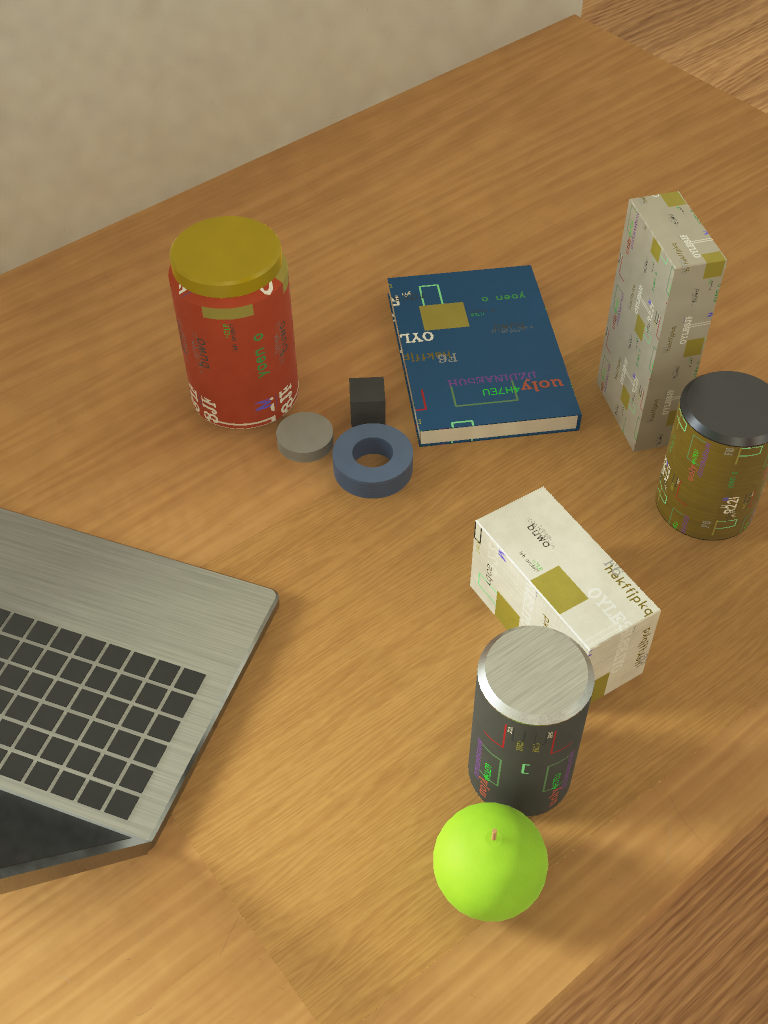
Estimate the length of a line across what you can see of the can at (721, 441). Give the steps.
Real size ≈ 12.6 cm
Edge pixels: (697, 538), (740, 372)
Size in the image = √((740 - 697)² + (538 - 372)²) = 171 px
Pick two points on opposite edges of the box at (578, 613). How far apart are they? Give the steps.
Real size ≈ 14.9 cm
Edge pixels: (485, 515), (637, 675)
Size in the image = √((637 - 485)² + (675 - 515)²) = 221 px
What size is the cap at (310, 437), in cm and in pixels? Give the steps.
Real size ≈ 4.5 cm
Edge pixels: (276, 437), (332, 437)
Size in the image = 332 - 276 = 56 px
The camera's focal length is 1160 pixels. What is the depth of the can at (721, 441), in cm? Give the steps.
Distance = focal length × real size / size in the image = 1160 × 12.6 / 171 = 85.5 cm
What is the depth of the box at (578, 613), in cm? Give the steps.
Distance = focal length × real size / size in the image = 1160 × 14.9 / 221 = 78.2 cm
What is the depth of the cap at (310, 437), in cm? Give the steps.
Distance = focal length × real size / size in the image = 1160 × 4.5 / 56 = 93.2 cm
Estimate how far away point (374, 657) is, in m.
0.806
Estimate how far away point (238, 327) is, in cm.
85.9
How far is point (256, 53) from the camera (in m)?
1.118
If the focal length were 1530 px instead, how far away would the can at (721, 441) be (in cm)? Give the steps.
Distance = focal length × real size / size in the image = 1530 × 12.6 / 171 = 112.7 cm
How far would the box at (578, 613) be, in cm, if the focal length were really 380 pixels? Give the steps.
Distance = focal length × real size / size in the image = 380 × 14.9 / 221 = 25.6 cm
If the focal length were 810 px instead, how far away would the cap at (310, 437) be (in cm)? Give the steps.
Distance = focal length × real size / size in the image = 810 × 4.5 / 56 = 65.1 cm
